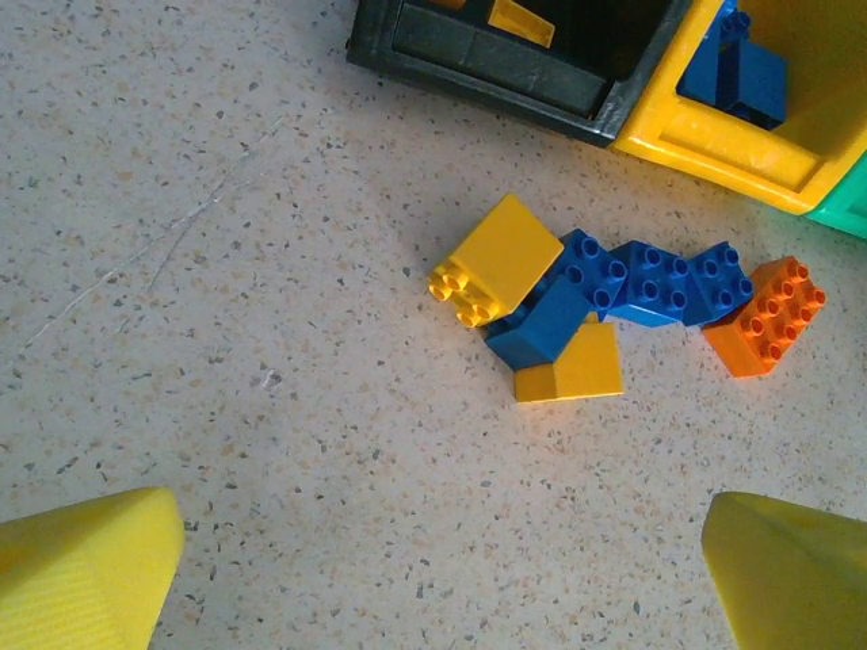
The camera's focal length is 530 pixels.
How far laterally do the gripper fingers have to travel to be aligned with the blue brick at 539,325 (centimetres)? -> 3.7 centimetres to the right
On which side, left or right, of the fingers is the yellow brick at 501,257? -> Right
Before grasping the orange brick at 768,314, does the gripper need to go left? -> No
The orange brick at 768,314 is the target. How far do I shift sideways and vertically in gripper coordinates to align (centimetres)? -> 16.0 centimetres to the right and 3.9 centimetres down
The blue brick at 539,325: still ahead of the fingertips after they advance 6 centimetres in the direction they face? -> Yes
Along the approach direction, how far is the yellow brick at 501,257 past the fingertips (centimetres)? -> 12.2 centimetres
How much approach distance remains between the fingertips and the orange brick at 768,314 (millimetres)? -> 165 millimetres
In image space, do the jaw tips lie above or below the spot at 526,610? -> Above
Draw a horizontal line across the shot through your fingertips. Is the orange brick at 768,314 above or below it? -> Above
